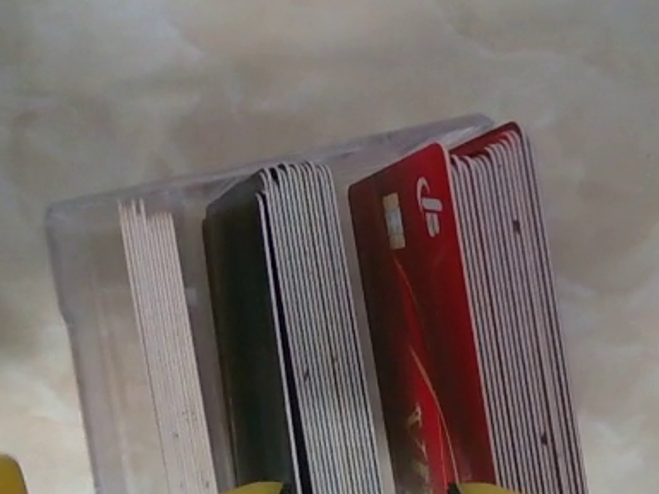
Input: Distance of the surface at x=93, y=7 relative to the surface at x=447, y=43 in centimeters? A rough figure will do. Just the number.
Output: 10
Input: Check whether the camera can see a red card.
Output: yes
